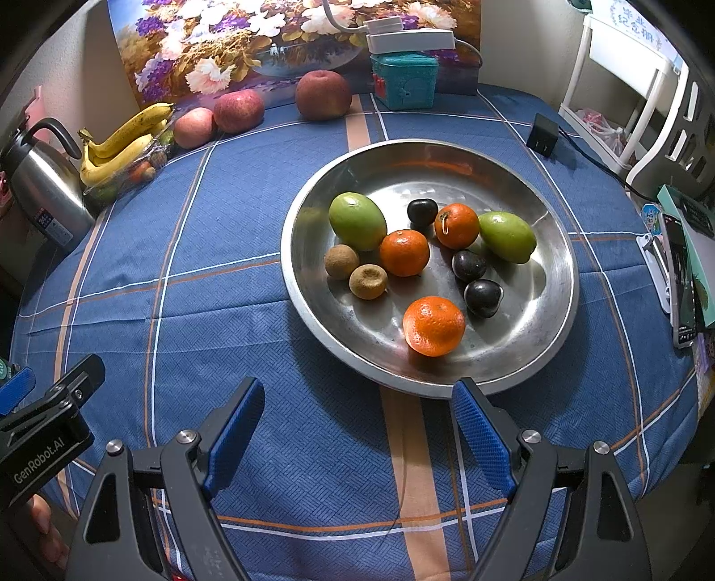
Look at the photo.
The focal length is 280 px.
The estimated depth of the metal bowl at 527,339 from the camera is 170 mm.
Between the surface at 418,179 and the surface at 274,407, the one that comes first in depth is the surface at 274,407.
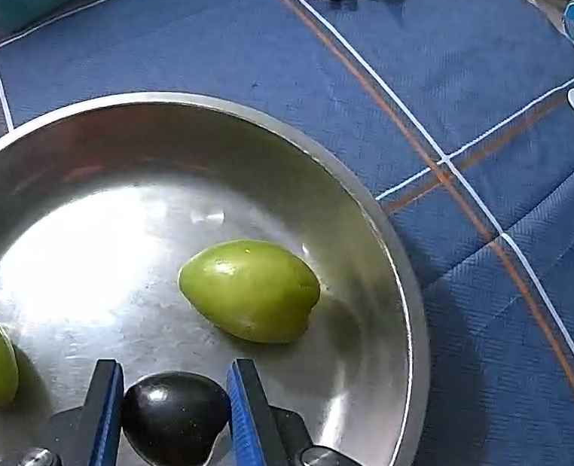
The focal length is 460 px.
The estimated depth of the dark fruit at 174,430 from the camera is 102 mm.
Between the surface at 478,304 and the surface at 175,376, the one that comes first in depth is the surface at 175,376.
